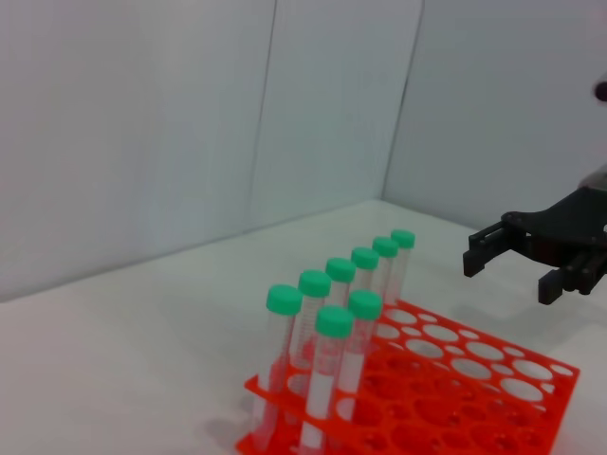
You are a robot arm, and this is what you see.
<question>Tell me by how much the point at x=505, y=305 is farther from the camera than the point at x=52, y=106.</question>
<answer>7.1 inches more distance.</answer>
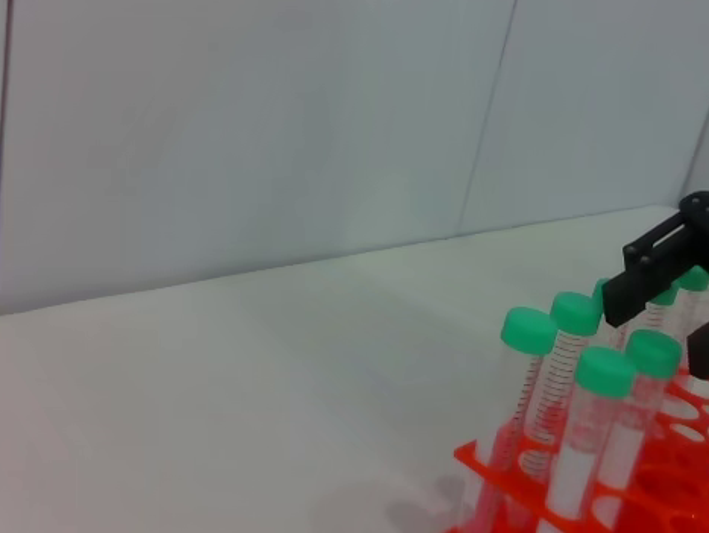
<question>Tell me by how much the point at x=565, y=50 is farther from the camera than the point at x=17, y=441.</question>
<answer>14.0 inches more distance.</answer>
